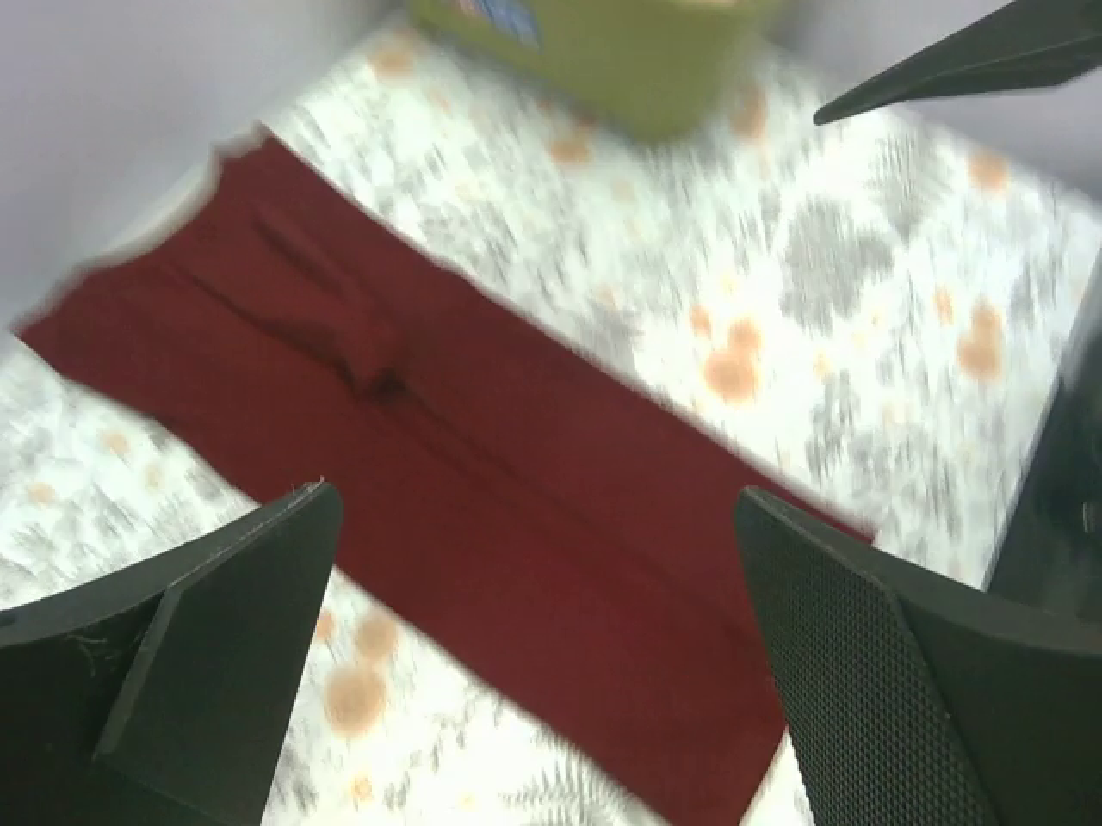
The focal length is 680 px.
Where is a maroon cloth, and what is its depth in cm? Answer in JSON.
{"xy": [538, 515], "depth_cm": 48.4}
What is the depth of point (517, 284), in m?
0.565
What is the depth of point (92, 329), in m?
0.521
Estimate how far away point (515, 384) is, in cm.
52.4
